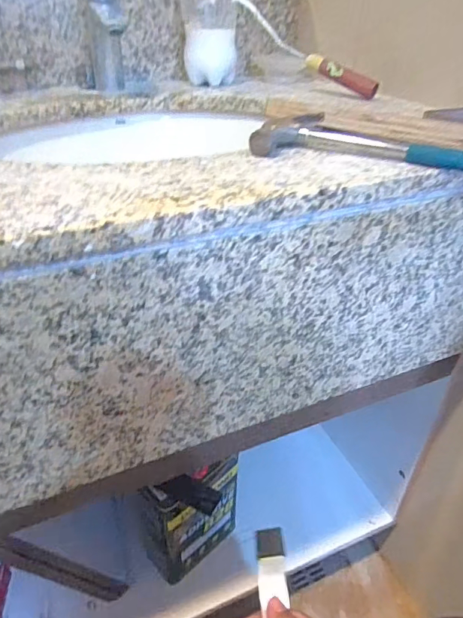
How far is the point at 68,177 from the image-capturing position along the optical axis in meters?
0.350

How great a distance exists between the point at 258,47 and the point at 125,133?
1.199 feet

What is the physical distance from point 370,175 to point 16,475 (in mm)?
395

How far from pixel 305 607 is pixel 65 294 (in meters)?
0.939

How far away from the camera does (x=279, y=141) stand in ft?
1.341

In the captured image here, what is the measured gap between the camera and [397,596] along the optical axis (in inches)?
36.80

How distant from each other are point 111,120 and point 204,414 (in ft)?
1.613

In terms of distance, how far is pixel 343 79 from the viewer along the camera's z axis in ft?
2.167

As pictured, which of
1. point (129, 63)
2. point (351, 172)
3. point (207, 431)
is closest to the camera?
point (351, 172)

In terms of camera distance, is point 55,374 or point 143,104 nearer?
point 55,374

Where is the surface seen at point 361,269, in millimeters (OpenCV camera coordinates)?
(122, -37, 405)

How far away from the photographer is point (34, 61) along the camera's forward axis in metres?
0.703

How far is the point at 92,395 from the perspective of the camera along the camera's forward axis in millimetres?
355

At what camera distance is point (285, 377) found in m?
0.447

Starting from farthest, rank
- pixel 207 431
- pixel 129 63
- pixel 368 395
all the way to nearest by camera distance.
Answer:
pixel 129 63 → pixel 368 395 → pixel 207 431

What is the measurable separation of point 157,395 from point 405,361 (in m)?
0.312

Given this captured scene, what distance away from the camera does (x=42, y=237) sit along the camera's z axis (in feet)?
0.880

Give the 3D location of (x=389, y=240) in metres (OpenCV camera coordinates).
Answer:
(0.146, -0.064, 0.398)

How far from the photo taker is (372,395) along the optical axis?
0.602 m

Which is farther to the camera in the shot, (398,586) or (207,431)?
(398,586)

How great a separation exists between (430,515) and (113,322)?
77.7 centimetres

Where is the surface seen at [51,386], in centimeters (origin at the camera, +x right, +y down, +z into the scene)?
(-13.9, 6.0, 33.3)

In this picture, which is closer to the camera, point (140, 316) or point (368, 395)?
point (140, 316)
